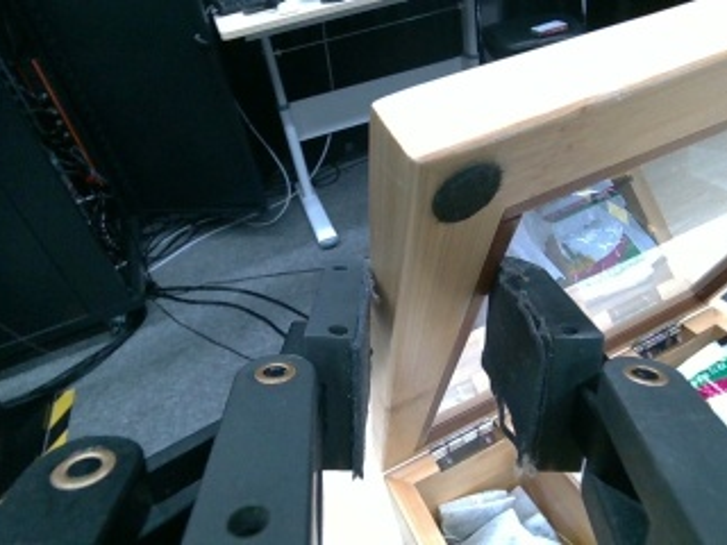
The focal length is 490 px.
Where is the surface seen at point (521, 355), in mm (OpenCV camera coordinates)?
(28, 14, 85)

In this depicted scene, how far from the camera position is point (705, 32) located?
81 mm

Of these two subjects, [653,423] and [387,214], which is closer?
[653,423]

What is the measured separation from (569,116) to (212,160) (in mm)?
1809

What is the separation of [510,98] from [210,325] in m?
1.501

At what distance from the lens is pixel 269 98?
5.931ft

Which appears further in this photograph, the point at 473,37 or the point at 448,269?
the point at 473,37

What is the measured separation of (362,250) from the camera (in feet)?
5.457

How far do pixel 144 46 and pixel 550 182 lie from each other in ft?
5.640

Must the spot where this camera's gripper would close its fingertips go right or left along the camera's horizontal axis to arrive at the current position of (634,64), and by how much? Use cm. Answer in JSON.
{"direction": "right", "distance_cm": 2.9}

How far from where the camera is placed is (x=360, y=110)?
1886mm

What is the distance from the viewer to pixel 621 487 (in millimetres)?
67

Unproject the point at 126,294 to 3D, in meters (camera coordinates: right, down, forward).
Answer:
(-0.700, 0.064, 1.491)

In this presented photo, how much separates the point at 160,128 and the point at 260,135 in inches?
13.74

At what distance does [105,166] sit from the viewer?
5.890 feet

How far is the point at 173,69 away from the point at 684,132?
1701mm

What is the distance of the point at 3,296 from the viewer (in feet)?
4.467

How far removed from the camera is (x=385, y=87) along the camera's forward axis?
1.880m

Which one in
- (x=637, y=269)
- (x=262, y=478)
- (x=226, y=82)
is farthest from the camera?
(x=226, y=82)

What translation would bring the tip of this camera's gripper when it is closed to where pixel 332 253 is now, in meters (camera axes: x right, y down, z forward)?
(-0.117, -0.073, 1.566)

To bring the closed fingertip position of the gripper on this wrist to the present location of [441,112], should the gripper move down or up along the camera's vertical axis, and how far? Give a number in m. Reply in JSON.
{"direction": "up", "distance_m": 0.032}

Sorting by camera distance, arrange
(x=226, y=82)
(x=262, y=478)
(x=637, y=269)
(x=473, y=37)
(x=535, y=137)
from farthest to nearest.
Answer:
1. (x=473, y=37)
2. (x=226, y=82)
3. (x=637, y=269)
4. (x=535, y=137)
5. (x=262, y=478)

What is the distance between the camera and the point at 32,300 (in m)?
1.396

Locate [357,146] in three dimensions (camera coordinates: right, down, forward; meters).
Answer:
(-0.024, -0.580, 2.276)

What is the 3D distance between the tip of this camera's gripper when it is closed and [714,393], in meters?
0.248

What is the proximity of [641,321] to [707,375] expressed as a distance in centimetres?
4.8

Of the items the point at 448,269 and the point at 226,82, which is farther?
the point at 226,82
